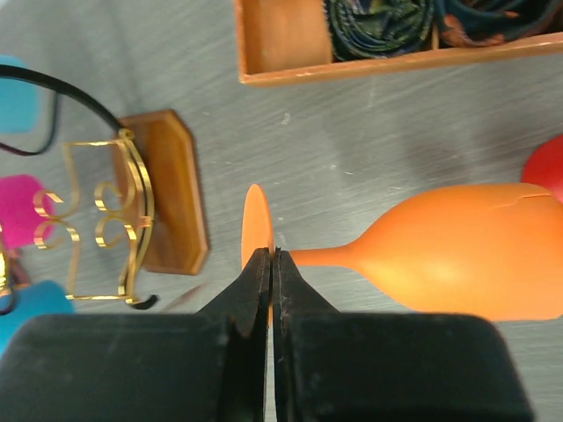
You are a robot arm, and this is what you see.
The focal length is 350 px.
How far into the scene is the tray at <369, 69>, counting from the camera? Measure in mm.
about 288 millimetres
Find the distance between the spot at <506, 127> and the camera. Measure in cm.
about 29.6 centimetres
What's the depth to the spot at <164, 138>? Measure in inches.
about 16.7 inches
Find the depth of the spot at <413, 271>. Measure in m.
about 0.170 metres
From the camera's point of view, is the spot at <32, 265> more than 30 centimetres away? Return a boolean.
true
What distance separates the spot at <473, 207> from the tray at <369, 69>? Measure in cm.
about 16.9 centimetres
